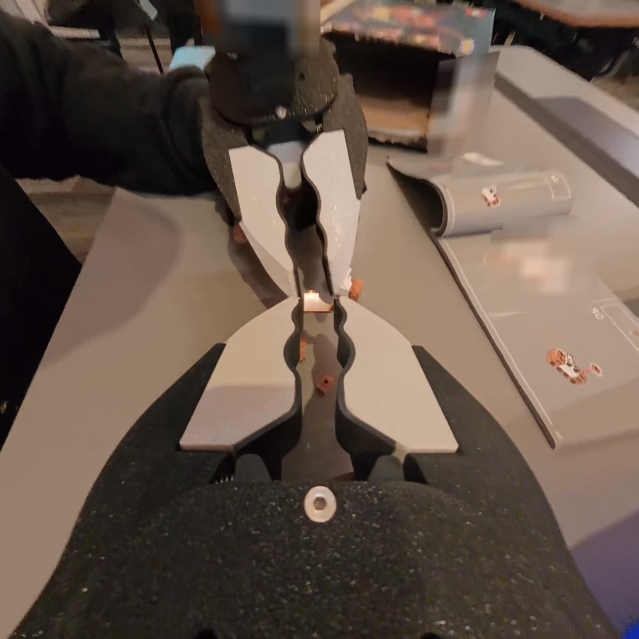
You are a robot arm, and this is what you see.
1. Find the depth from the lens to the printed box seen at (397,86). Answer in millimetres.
Relative to the camera, the printed box seen at (397,86) sits at a depth of 460 millimetres.
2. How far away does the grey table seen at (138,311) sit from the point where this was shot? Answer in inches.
From where the picture was taken, the grey table seen at (138,311) is about 8.2 inches away.
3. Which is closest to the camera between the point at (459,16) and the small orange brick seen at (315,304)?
Of the point at (459,16) and the small orange brick seen at (315,304), the one in front from the camera's view is the small orange brick seen at (315,304).
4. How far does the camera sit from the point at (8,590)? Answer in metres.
Seen from the camera, the point at (8,590) lies at a depth of 0.124 metres.
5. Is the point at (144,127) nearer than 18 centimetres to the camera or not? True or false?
false
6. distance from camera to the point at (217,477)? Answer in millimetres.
The distance between the lens and the point at (217,477) is 58 millimetres.
